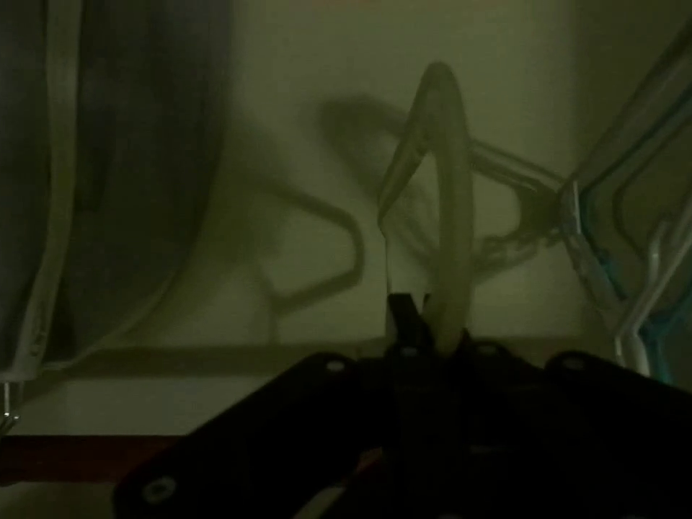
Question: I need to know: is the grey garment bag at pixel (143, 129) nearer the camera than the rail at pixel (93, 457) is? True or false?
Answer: False.

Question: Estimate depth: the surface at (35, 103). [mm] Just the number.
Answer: 341

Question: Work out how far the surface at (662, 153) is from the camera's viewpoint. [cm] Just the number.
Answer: 54.0

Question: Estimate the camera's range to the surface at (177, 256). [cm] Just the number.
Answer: 54.9

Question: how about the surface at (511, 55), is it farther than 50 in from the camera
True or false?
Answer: False.

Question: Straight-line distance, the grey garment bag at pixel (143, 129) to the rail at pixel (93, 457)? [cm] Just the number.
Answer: 26.4

